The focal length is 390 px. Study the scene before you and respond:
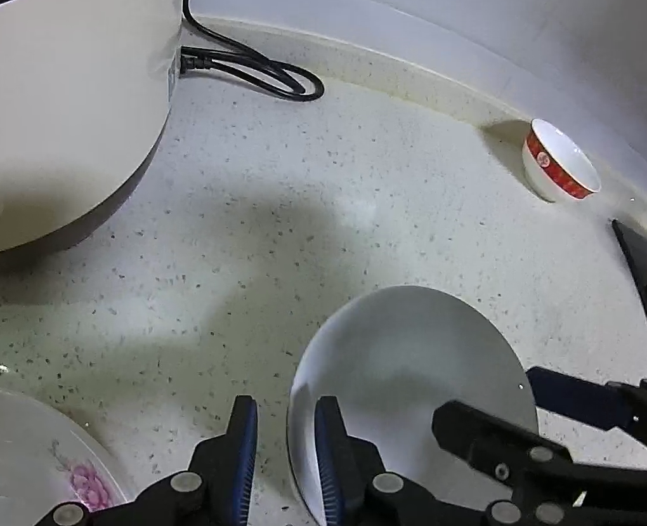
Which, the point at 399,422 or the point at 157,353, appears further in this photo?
the point at 157,353

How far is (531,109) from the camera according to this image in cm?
37.0

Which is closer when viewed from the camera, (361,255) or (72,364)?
(72,364)

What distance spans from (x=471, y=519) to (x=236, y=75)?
0.317 m

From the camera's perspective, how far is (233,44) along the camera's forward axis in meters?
0.295

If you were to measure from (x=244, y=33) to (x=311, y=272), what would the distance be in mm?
234

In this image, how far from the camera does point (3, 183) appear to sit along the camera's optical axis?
0.093 meters

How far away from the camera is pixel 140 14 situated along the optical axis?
107 millimetres

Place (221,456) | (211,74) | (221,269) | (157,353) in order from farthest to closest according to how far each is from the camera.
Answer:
(211,74) → (221,269) → (157,353) → (221,456)

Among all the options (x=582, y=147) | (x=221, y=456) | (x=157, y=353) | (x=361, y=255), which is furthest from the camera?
(x=582, y=147)

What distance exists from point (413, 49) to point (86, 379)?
0.361 metres

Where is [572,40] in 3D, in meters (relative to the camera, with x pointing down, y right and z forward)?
(-0.230, 0.256, 0.289)

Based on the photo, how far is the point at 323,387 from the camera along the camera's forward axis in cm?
11.6

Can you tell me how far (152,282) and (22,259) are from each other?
0.073m

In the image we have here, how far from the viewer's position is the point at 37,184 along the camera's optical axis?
10.6 centimetres

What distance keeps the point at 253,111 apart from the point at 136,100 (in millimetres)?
148

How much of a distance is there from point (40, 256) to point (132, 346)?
0.072 meters

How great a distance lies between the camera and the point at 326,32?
30.6 centimetres

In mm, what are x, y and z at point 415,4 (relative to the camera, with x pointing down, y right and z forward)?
(-227, 84, 280)

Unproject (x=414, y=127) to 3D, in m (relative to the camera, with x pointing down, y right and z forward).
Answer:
(-0.122, 0.083, 0.330)

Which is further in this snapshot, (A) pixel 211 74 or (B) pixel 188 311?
(A) pixel 211 74

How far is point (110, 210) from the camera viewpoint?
18.7cm

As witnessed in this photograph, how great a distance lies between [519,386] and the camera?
116 millimetres
